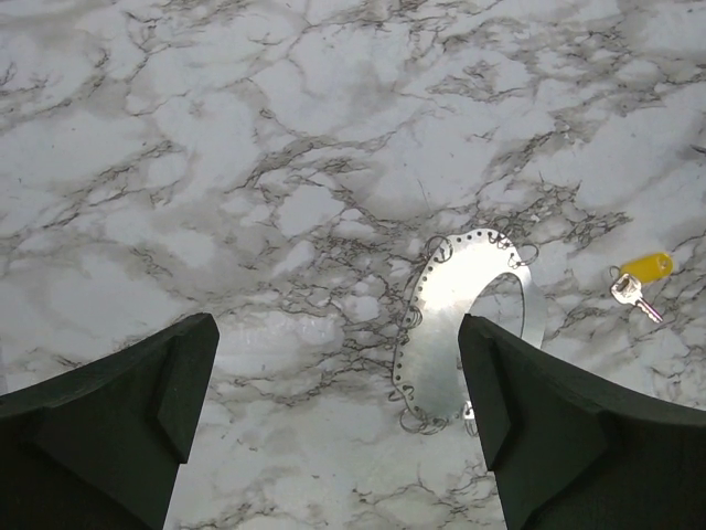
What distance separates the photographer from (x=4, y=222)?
356mm

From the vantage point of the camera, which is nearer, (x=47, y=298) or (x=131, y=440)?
(x=131, y=440)

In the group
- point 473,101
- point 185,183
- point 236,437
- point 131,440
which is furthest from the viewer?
point 473,101

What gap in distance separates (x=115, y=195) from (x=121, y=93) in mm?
94

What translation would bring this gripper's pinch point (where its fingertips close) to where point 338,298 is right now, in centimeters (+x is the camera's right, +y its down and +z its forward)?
(-0.9, 0.5, 21.5)

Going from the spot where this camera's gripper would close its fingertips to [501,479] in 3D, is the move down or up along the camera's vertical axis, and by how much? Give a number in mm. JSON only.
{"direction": "down", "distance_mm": 37}

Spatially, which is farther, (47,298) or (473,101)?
(473,101)

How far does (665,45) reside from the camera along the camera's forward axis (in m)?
0.420

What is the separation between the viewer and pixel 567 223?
1.270ft

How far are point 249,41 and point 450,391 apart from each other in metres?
0.358

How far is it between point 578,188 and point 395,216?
0.565 ft

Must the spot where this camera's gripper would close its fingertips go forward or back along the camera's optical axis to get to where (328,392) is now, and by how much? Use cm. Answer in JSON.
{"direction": "forward", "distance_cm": 20.4}

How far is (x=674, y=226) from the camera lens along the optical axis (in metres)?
0.393

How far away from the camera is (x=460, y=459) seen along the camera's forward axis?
13.87 inches

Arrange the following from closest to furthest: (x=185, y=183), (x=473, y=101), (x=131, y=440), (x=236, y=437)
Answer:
(x=131, y=440) < (x=236, y=437) < (x=185, y=183) < (x=473, y=101)

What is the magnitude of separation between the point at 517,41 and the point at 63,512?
1.550ft

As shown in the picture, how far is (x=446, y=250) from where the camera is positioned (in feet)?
1.234

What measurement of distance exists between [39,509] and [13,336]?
35.5 cm

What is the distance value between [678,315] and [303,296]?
1.092 feet

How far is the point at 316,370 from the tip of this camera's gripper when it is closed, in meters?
0.217

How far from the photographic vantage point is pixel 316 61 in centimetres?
39.4

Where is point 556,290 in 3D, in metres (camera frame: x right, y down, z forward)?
(0.175, 0.018, 0.377)

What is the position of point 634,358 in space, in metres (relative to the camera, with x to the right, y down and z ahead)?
(0.243, 0.077, 0.374)

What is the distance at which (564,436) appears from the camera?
79mm

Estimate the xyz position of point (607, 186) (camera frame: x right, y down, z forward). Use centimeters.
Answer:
(23.1, -7.8, 39.5)

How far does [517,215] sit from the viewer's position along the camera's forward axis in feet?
1.263

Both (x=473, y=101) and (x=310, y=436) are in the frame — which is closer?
(x=310, y=436)
